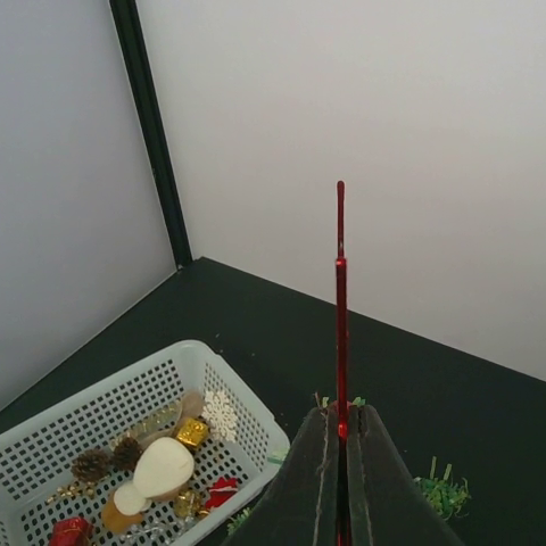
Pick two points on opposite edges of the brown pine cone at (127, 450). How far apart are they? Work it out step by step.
Actual size ≈ 4.3 cm
Opposite edges: (119, 468), (134, 439)
Apparent size = sqrt((134 - 119)^2 + (468 - 439)^2) = 33 px
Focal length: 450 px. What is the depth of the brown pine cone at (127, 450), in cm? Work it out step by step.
Distance = focal length * actual size / apparent size = 450 * 4.3 / 33 = 58.6 cm
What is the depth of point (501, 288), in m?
0.687
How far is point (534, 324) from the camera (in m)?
0.694
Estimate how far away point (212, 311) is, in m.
0.887
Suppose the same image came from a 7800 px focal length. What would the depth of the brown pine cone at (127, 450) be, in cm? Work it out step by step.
Distance = focal length * actual size / apparent size = 7800 * 4.3 / 33 = 1016.4 cm
